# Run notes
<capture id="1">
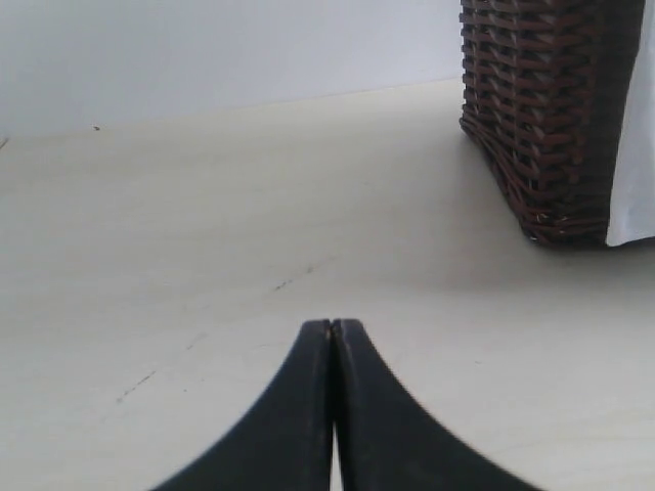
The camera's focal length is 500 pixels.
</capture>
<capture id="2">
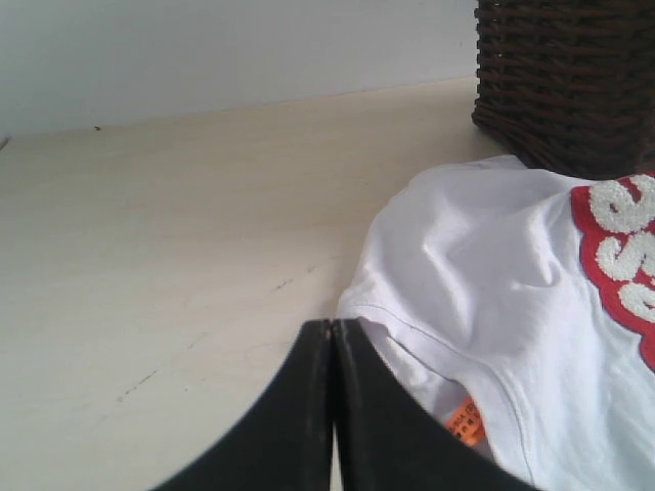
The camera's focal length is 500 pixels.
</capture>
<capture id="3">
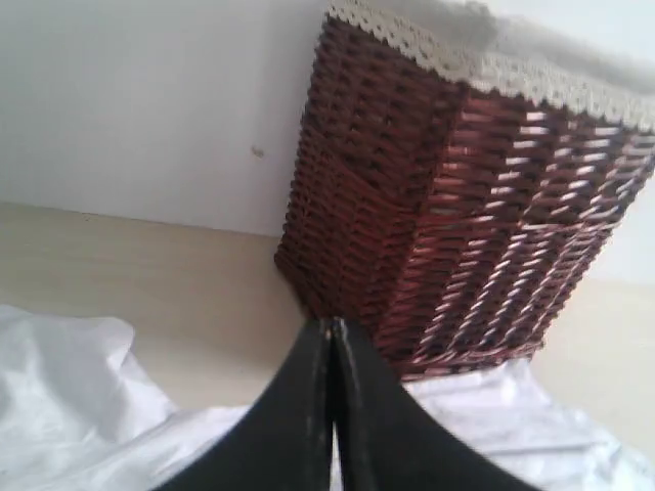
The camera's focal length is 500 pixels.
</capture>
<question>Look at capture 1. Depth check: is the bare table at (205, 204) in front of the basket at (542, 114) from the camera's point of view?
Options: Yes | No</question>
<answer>No</answer>
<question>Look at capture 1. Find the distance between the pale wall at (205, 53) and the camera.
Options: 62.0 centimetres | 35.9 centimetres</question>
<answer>62.0 centimetres</answer>
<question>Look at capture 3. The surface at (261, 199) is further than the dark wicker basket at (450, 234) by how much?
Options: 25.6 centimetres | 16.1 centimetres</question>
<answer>25.6 centimetres</answer>
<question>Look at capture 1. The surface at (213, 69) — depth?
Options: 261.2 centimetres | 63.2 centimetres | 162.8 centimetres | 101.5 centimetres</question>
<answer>63.2 centimetres</answer>
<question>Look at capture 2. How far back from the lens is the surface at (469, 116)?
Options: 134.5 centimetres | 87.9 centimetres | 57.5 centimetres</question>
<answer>57.5 centimetres</answer>
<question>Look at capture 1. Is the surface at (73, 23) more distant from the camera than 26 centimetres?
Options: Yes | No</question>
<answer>Yes</answer>
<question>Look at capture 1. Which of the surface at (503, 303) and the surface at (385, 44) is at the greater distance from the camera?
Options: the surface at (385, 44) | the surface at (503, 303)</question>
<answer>the surface at (385, 44)</answer>
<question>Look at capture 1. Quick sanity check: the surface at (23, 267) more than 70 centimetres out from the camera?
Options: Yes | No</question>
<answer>No</answer>
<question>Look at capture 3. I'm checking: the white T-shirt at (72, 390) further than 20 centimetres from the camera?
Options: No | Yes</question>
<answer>Yes</answer>
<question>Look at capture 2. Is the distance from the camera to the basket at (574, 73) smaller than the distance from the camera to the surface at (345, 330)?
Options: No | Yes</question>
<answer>No</answer>
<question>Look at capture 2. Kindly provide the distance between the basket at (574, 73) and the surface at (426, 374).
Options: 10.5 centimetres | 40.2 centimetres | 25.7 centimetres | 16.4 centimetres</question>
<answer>25.7 centimetres</answer>
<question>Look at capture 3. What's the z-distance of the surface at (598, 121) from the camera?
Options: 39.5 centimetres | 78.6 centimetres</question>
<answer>39.5 centimetres</answer>
